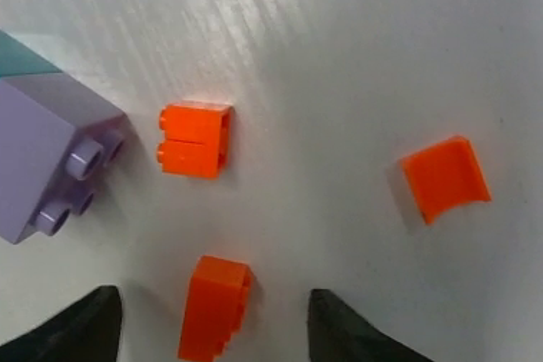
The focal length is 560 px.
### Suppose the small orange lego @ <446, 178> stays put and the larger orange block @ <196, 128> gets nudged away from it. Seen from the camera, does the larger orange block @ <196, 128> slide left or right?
left

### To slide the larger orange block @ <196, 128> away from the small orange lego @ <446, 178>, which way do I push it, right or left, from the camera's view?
left

